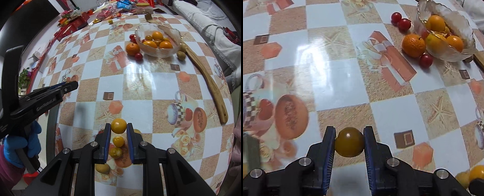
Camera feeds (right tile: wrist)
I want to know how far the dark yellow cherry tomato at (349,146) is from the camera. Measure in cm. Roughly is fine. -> 11
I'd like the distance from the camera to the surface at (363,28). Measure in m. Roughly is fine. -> 0.24
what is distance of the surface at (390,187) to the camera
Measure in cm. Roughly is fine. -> 7
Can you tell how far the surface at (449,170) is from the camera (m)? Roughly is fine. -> 0.18
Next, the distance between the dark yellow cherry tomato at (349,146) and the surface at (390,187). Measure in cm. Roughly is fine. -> 5
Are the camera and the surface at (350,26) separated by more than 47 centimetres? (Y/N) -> N
